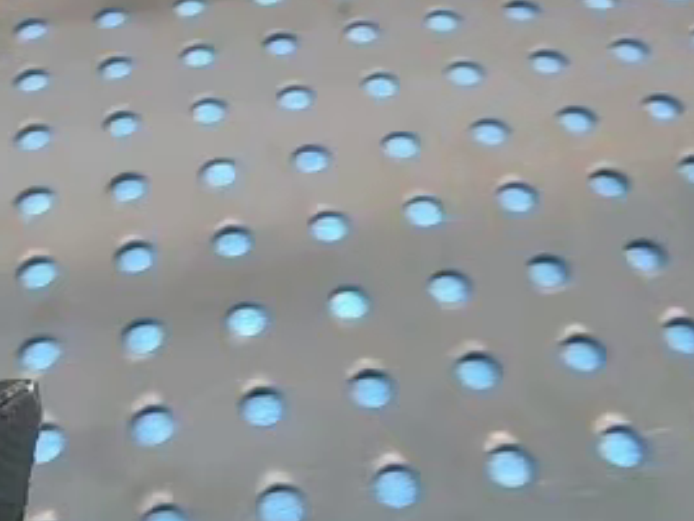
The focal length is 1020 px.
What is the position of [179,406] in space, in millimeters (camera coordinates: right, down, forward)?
(-25, 21, 148)

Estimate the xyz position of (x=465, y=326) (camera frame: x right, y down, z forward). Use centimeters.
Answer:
(1.8, 1.0, 15.9)

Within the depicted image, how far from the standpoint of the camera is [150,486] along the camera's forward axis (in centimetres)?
14.0

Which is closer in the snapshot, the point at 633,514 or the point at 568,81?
the point at 633,514

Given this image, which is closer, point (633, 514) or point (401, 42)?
point (633, 514)

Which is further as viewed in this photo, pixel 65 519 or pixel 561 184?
pixel 561 184

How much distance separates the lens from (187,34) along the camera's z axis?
20.0 cm

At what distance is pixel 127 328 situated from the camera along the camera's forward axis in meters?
0.157

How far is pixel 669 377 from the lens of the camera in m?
0.154

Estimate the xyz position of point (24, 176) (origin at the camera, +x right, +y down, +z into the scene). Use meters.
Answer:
(-0.057, -0.015, 0.176)

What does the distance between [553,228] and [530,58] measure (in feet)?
0.139

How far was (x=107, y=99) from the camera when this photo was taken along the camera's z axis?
7.44 inches

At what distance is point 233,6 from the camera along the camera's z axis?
20.6 centimetres

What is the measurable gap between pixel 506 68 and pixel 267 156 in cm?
5.0

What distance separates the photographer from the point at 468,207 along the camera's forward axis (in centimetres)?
17.3

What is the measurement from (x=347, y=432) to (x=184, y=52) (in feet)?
0.292

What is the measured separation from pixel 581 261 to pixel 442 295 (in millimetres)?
23

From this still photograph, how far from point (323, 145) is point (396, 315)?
39 millimetres

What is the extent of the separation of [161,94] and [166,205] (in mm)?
28

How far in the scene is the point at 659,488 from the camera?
0.464ft

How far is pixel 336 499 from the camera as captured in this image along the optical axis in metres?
0.139
